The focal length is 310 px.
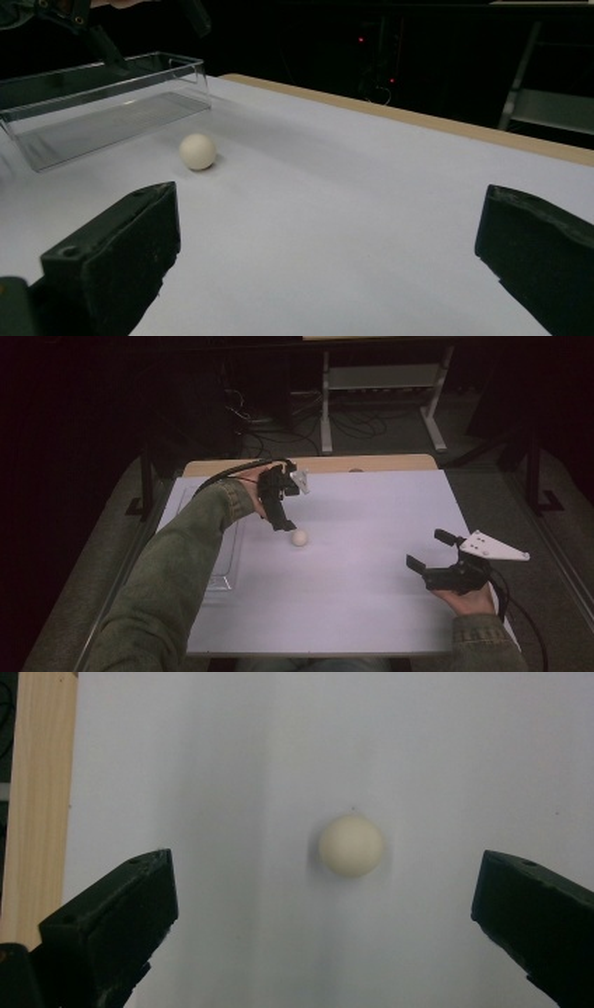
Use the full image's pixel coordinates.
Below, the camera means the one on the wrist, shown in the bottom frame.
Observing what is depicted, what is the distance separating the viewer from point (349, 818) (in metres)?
0.186

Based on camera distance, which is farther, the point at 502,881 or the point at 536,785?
the point at 536,785

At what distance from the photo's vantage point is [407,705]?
211 mm

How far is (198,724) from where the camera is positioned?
243 mm

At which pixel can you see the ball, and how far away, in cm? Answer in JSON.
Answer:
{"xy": [352, 844], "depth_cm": 17.8}

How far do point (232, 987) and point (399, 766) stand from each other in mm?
205

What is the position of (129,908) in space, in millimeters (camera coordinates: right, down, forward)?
(-37, 15, 66)

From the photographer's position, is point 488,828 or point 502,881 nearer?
point 502,881

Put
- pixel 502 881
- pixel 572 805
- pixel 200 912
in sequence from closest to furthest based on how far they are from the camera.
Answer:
pixel 502 881
pixel 572 805
pixel 200 912

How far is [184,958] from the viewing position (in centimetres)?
24.1

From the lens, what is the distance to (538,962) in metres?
0.061

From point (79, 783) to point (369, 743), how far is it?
248mm

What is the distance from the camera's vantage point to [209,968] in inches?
9.31

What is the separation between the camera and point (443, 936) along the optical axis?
0.203 m

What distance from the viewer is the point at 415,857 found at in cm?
20.7

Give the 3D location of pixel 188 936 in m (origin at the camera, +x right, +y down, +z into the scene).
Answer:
(-0.086, 0.077, 0.241)

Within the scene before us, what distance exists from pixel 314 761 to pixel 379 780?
0.049 metres

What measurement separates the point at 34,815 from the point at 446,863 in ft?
1.223
